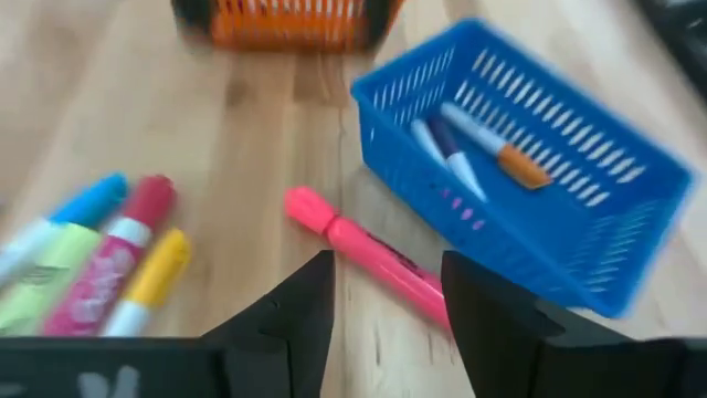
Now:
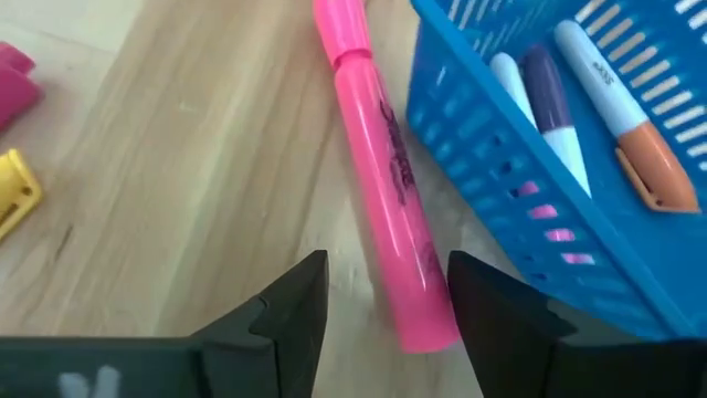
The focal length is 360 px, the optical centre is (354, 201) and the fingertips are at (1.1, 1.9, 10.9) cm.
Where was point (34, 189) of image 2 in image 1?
[188, 250]
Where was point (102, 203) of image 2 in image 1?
[222, 255]
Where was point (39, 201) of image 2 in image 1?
[191, 257]
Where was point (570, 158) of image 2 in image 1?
[462, 170]
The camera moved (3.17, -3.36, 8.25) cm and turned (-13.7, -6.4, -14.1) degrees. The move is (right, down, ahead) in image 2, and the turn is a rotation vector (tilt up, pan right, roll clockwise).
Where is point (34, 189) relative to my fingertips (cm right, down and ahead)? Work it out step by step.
Match in image 1: (188, 250)
Lens distortion: small
Corrected for the turn = (188, 250) rotated by (13.7, 6.4, 14.1) degrees = (237, 128)
Disparity in x = 237 − 34 = 203 px
Pixels from centre = 237 − 354 = -117 px
Depth = (focal length × move right − pixels from centre × move ahead) ÷ disparity = (360 × 3.17 − (-117) × 8.25) ÷ 203 = (1141.2 − (-965.25)) ÷ 203 = 2106.45 ÷ 203 = 10.4 cm
Right of the camera ≈ -9.4 cm
Down from the camera ≈ -0.3 cm
From the fingertips = (right, down, depth) − fingertips = (-9.4, -0.3, 10.4) − (1.1, 1.9, 10.9) = (-10.5, -2.2, -0.5) cm
Between the fingers? no
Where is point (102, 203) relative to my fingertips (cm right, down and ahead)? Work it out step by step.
Match in image 1: (222, 255)
Lens distortion: small
Corrected for the turn = (222, 255) rotated by (13.7, 6.4, 14.1) degrees = (267, 141)
Disparity in x = 267 − 102 = 165 px
Pixels from centre = 267 − 354 = -87 px
Depth = (focal length × move right − pixels from centre × move ahead) ÷ disparity = (360 × 3.17 − (-87) × 8.25) ÷ 165 = (1141.2 − (-717.75)) ÷ 165 = 1858.95 ÷ 165 = 11.3 cm
Right of the camera = (x − centre x) × depth ÷ focal length = (102 − 354) × 11.3 ÷ 360 = -7.9 cm
Down from the camera = (y − centre y) × depth ÷ focal length = (203 − 201) × 11.3 ÷ 360 = 0.1 cm
From the fingertips = (right, down, depth) − fingertips = (-7.9, 0.1, 11.3) − (1.1, 1.9, 10.9) = (-9.0, -1.8, 0.4) cm
Between the fingers? no
